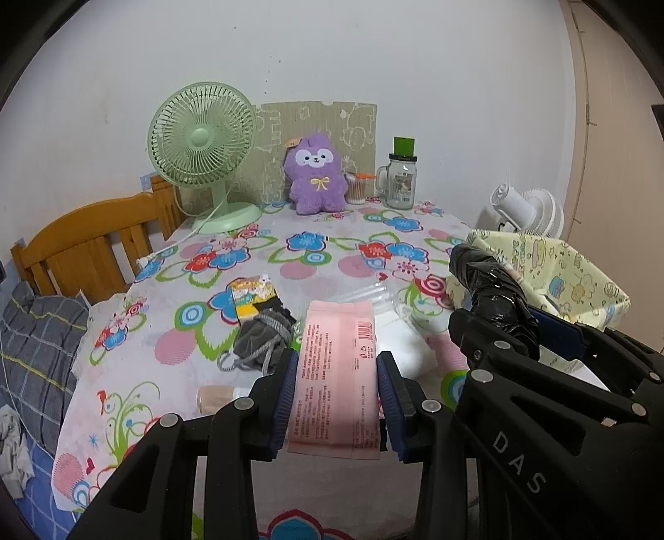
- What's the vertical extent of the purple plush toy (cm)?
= 16.3
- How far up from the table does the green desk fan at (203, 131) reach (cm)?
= 30.6
